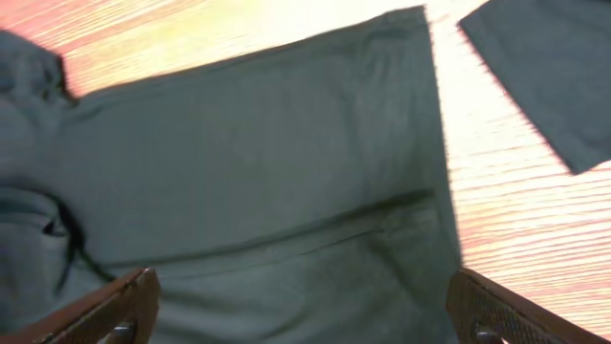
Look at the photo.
The left/right gap between the gripper fingers and the grey garment at (242, 172) measures 6.0 cm to the left.
Counting only the direction the gripper points, the grey garment at (242, 172) is ahead of the jaw tips by 20.4 cm.
